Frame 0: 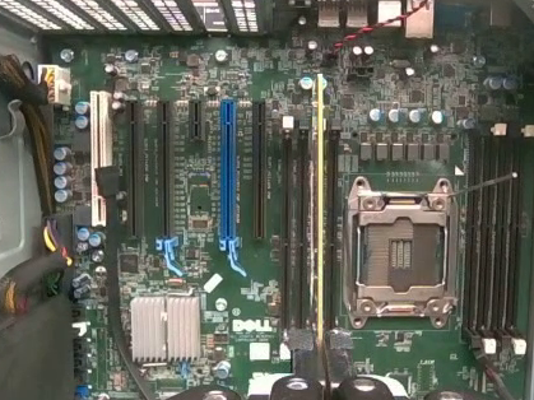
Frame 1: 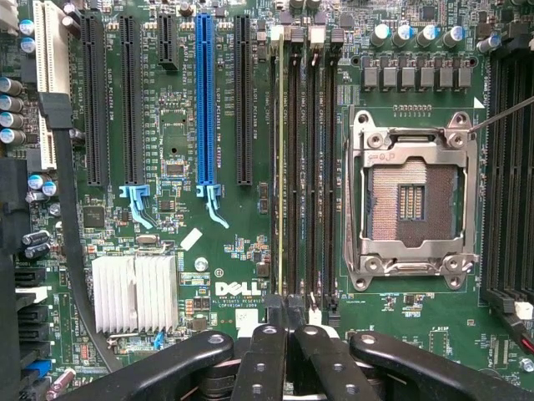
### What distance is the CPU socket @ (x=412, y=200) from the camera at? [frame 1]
18.8 cm

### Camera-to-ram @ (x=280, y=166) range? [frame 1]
17.8 cm

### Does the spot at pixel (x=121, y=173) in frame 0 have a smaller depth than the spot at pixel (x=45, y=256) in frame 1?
no

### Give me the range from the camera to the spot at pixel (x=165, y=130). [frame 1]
18.6 cm

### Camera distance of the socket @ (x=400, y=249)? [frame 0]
33.6 cm

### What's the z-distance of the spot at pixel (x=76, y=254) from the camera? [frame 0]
34.4 cm

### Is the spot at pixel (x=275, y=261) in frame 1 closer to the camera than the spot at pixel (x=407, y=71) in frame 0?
yes

